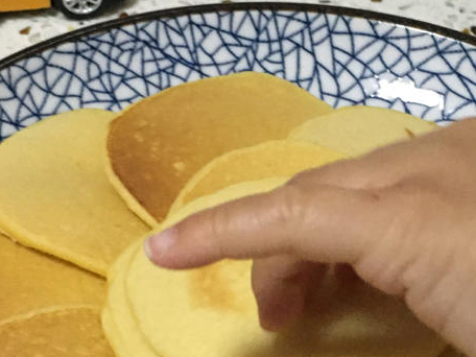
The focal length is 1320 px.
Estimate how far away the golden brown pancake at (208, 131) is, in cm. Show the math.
Edge pixels: (124, 200), (295, 84)
Actual size: about 6.4 cm
Apparent size = sqrt((295 - 124)^2 + (200 - 84)^2) = 207 px
Distance from the camera = focal length * actual size / apparent size = 1320 * 6.4 / 207 = 40.8 cm
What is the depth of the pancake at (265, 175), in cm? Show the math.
Edge pixels: (173, 204), (342, 156)
Actual size: about 5.1 cm
Apparent size = sqrt((342 - 173)^2 + (204 - 156)^2) = 176 px
Distance from the camera = focal length * actual size / apparent size = 1320 * 5.1 / 176 = 38.2 cm
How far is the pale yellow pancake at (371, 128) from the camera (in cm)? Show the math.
Edge pixels: (290, 138), (434, 124)
Actual size: about 4.4 cm
Apparent size = sqrt((434 - 290)^2 + (138 - 124)^2) = 145 px
Distance from the camera = focal length * actual size / apparent size = 1320 * 4.4 / 145 = 40.1 cm
